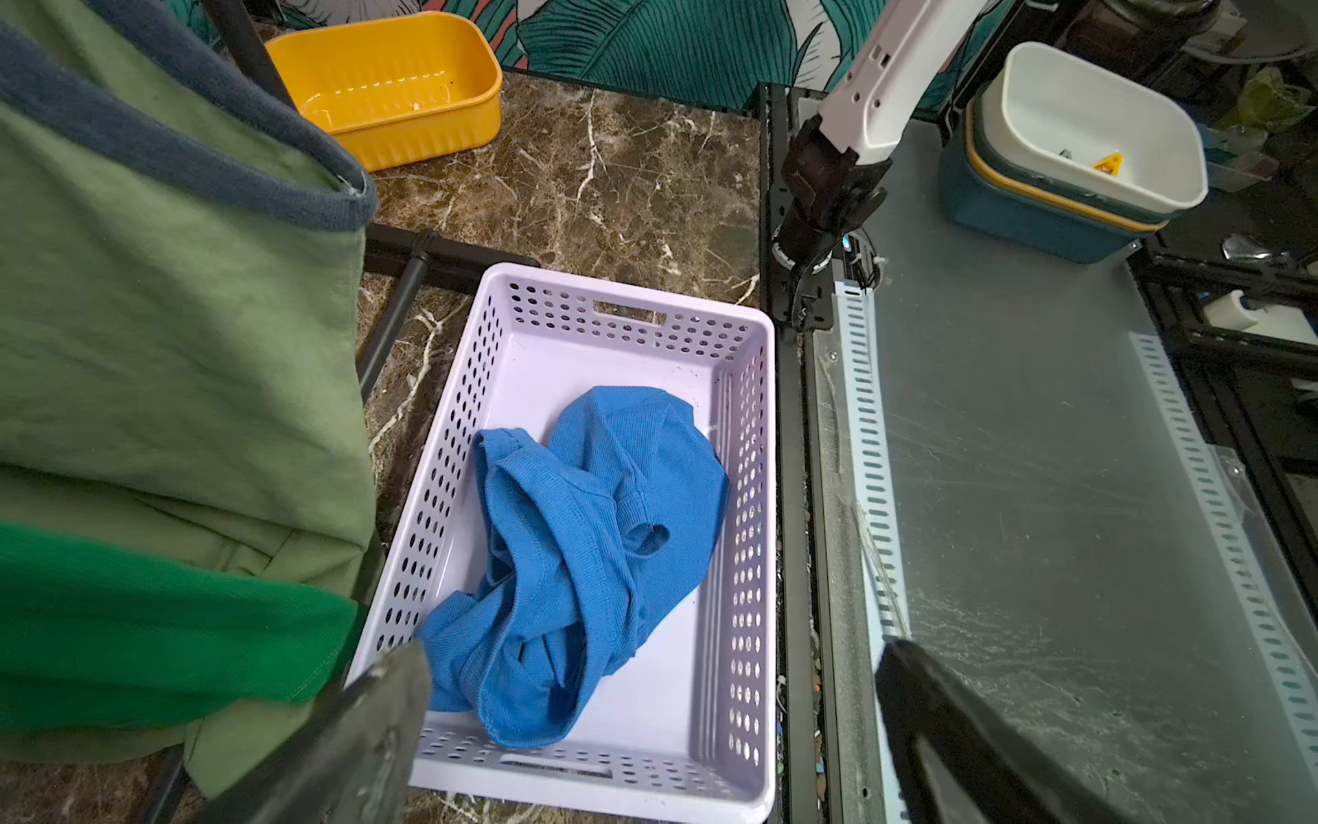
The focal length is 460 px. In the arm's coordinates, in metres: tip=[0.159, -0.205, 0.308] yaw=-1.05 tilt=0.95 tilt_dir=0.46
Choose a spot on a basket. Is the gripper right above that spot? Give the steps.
Basket: at (666, 750)
Spot straight below the gripper: (616, 657)
Error right in the image ≈ 0.039 m
Error up in the image ≈ -0.057 m
Image right, in the arm's axes = (cos(yaw), sin(yaw)) = (cos(-1.05), sin(-1.05)) = (0.498, -0.867)
Image up, in the arm's axes = (-sin(yaw), cos(yaw)) = (0.867, 0.498)
Move = error right × image right + error up × image up = 0.039 × (0.498, -0.867) + (-0.057) × (0.867, 0.498) = (-0.030, -0.062) m
New position = tip + move = (0.159, -0.205) + (-0.030, -0.062) = (0.129, -0.267) m
Distance to move = √((-0.030)² + (-0.062)²) = 0.069 m
Lined up (within 0.02 m)? 0.069 ≥ 0.02, so no
